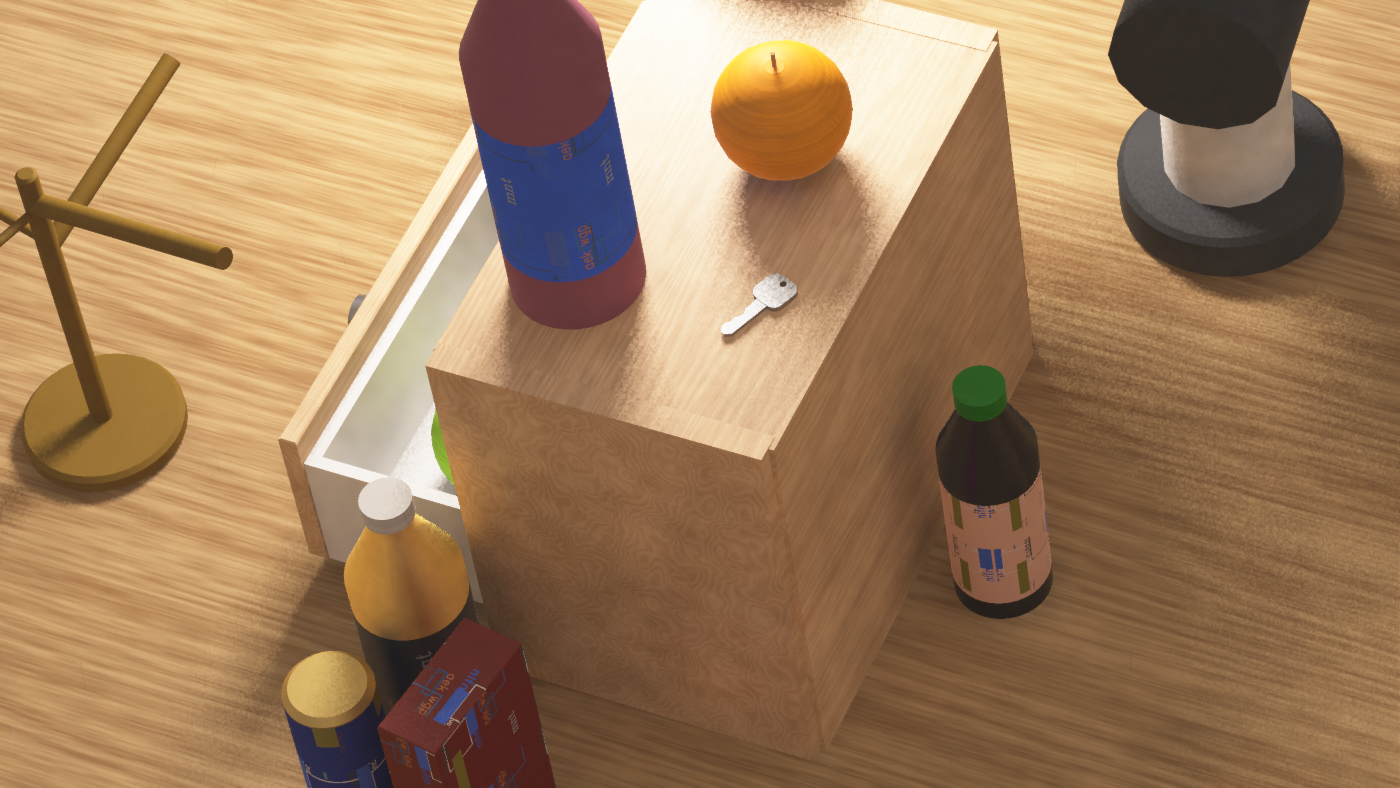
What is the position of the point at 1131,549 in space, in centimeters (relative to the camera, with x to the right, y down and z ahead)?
(25.1, 9.1, 328.0)

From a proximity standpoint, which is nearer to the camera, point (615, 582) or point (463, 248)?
point (615, 582)

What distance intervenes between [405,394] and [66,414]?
22.5cm

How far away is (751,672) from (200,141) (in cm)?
62.2

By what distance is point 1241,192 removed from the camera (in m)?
3.383

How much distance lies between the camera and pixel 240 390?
3.439 m

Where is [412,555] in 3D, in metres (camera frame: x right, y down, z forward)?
(-0.159, 0.089, 3.111)

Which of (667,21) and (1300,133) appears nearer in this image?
(667,21)

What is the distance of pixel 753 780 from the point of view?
10.521 feet

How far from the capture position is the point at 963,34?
10.427 ft

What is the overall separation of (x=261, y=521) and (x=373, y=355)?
0.459 feet

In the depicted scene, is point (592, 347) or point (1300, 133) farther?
point (1300, 133)

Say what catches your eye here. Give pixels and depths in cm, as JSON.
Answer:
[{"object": "bottle", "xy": [993, 500], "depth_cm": 317.4}]

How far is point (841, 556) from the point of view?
315.0cm

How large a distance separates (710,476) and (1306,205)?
0.528 m

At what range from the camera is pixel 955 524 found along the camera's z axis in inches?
126.25

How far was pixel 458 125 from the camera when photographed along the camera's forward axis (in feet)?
11.671

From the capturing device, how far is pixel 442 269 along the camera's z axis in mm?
3349
